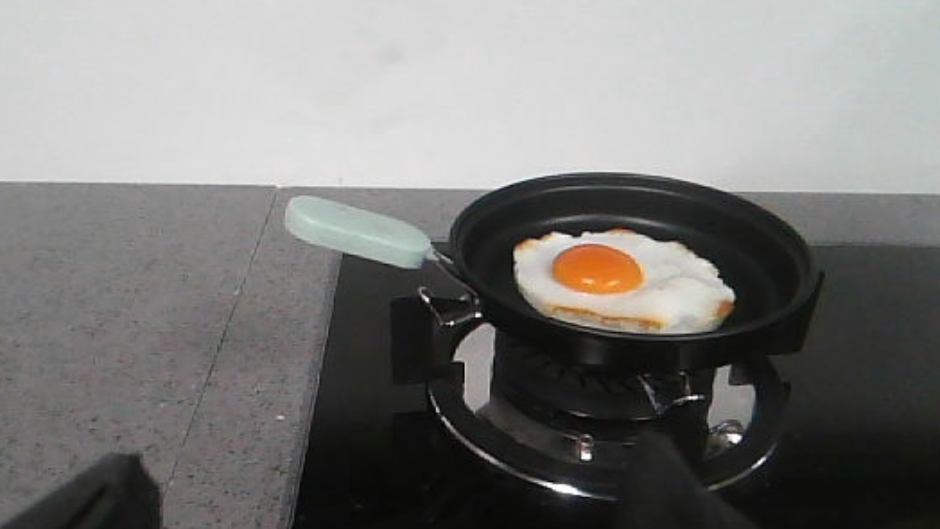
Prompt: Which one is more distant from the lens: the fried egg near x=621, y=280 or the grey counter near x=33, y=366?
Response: the grey counter

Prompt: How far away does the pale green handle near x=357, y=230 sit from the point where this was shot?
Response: 373 millimetres

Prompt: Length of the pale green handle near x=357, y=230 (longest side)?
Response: 67 millimetres

